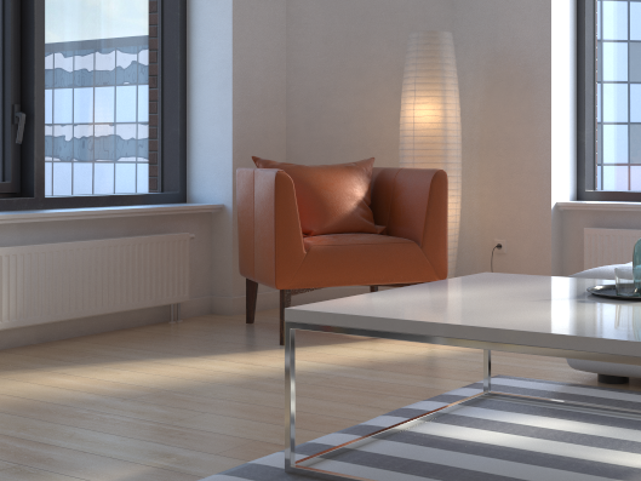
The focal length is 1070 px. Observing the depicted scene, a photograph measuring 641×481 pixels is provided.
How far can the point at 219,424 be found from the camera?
3.50 metres

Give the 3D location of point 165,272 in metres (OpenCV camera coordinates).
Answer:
(-0.78, 0.16, 5.59)

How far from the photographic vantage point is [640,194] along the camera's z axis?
19.6 feet

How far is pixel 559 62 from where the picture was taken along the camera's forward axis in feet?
19.6

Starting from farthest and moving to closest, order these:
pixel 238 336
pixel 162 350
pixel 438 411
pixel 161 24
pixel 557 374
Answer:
pixel 161 24 > pixel 238 336 > pixel 162 350 > pixel 557 374 > pixel 438 411

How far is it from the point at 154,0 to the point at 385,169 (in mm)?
1617

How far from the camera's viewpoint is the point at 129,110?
590 centimetres

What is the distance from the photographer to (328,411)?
365cm

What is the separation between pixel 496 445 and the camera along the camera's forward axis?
10.2 ft

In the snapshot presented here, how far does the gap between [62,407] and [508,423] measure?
151cm

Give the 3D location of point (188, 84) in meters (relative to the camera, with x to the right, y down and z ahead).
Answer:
(-0.73, -0.87, 6.04)

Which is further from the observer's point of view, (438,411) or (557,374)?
(557,374)

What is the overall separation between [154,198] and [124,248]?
606 millimetres

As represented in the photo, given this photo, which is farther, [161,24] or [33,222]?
[161,24]

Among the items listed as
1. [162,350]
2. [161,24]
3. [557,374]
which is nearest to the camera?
[557,374]

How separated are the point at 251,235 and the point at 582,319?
2.86 meters

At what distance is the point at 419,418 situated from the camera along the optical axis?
3.40 meters

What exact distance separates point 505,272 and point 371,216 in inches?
45.8

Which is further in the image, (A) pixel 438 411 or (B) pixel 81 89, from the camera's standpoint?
(B) pixel 81 89

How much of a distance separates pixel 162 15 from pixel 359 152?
4.43 ft

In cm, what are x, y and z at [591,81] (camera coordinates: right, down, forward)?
(161, -94, 622)

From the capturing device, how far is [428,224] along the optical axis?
5122 millimetres

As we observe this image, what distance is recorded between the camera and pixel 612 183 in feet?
20.4
